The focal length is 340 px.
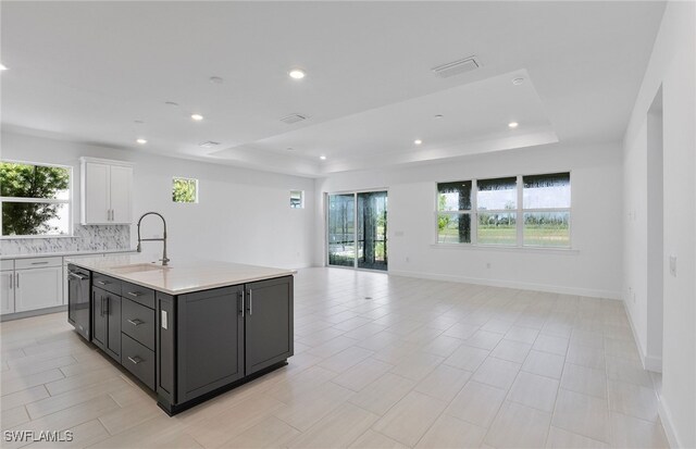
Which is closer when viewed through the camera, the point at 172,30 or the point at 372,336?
the point at 172,30

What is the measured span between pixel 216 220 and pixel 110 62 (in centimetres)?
496

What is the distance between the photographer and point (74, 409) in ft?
7.87

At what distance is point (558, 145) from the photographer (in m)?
5.87

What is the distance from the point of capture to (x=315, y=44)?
2582 millimetres

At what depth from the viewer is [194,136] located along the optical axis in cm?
534

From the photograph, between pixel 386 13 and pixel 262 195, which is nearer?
pixel 386 13

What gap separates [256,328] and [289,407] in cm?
68

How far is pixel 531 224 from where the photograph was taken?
6.49 meters

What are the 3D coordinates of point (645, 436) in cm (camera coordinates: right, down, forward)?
(183, 130, 209)

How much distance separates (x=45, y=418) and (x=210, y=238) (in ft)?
17.5

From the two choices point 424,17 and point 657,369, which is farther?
point 657,369

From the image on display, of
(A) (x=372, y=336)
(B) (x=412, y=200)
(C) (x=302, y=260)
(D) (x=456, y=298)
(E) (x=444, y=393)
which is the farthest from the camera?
(C) (x=302, y=260)

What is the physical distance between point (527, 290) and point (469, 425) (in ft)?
16.1

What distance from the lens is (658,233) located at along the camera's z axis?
302 centimetres

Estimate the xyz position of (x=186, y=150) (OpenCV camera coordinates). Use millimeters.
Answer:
(-2976, -1363, 6262)

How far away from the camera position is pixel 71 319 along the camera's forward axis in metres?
4.00

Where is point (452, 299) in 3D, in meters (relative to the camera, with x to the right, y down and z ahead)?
(1.77, 1.26, 5.73)

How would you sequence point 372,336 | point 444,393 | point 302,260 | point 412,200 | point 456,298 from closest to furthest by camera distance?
1. point 444,393
2. point 372,336
3. point 456,298
4. point 412,200
5. point 302,260

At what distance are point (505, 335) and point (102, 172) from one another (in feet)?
21.0

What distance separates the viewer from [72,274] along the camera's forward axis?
3889 mm

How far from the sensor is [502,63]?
2848 mm

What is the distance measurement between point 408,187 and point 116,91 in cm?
605
